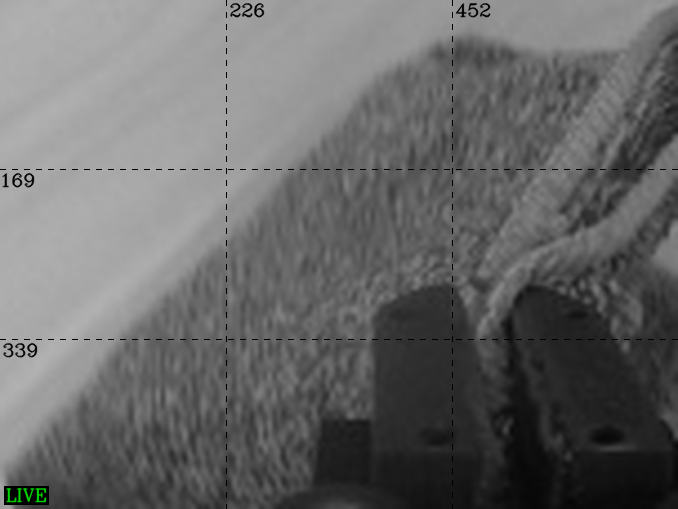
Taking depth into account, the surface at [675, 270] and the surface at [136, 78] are 15.6 centimetres apart.
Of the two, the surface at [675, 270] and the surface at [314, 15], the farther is the surface at [314, 15].
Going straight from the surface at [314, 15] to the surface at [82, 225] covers 10.9 centimetres.
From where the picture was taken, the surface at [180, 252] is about 23.4 centimetres away.
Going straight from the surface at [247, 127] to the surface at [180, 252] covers 4.8 centimetres.
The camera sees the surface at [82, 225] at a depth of 23.5 centimetres.
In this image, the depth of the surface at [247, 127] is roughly 26.6 centimetres.
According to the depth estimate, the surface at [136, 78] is 27.1 centimetres from the camera.
